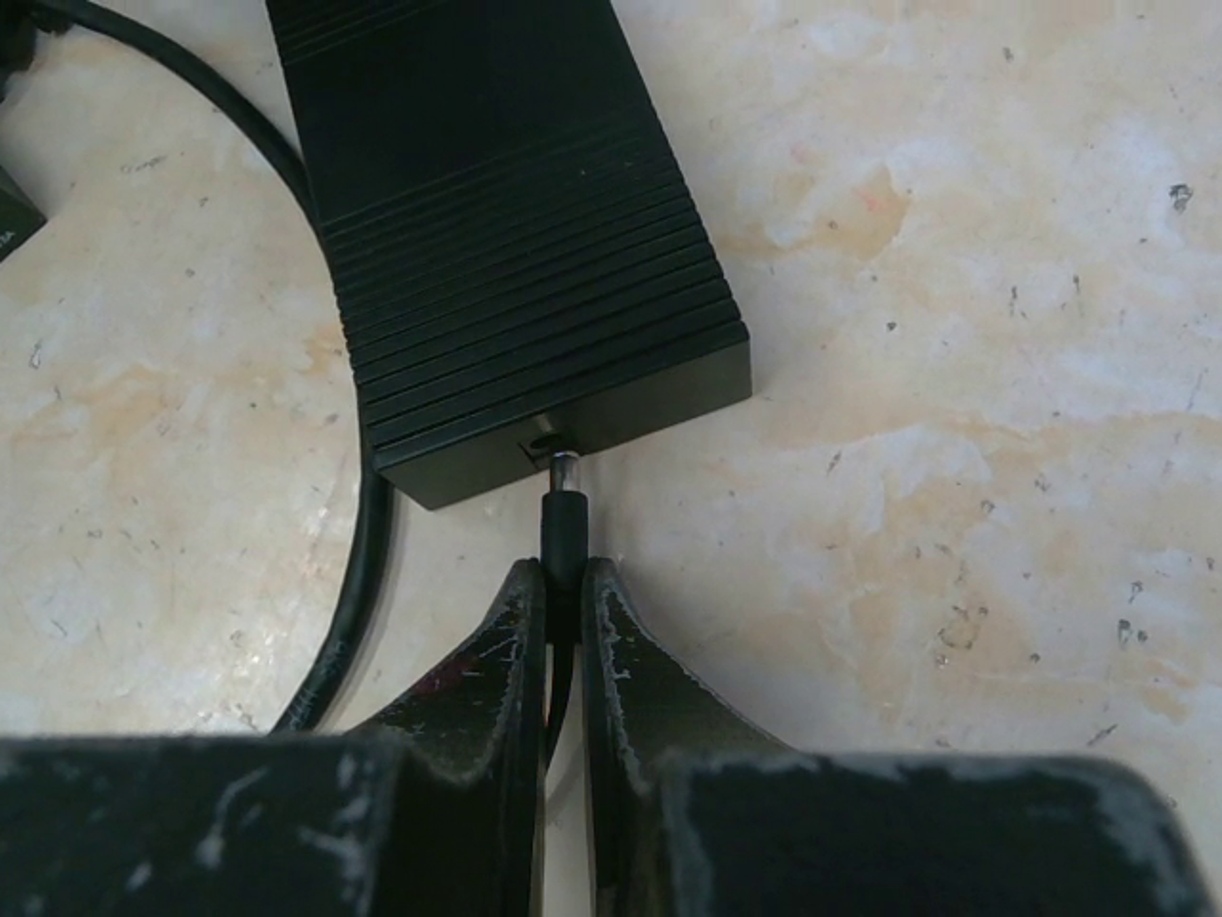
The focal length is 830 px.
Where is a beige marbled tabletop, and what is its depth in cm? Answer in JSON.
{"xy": [1026, 344], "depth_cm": 15.2}
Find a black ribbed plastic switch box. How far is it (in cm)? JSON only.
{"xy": [510, 232], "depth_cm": 14.6}
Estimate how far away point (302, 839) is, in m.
0.03
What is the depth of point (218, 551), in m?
0.17
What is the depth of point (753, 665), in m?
0.14
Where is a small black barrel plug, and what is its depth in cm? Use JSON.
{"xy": [560, 512], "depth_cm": 14.5}
